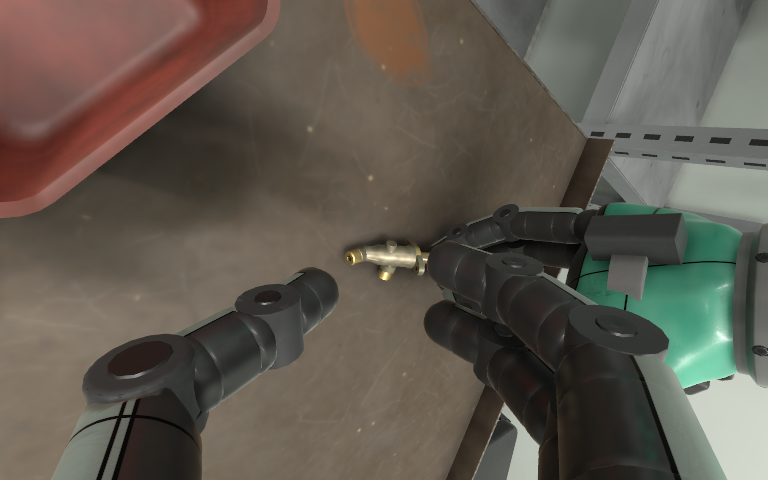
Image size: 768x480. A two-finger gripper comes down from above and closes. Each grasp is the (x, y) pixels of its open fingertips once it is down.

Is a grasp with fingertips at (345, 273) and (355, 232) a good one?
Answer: Yes

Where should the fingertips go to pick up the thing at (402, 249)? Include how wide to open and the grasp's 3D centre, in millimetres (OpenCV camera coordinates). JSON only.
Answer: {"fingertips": [[365, 213], [412, 280]], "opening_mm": 68, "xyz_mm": [5, 6, 228]}

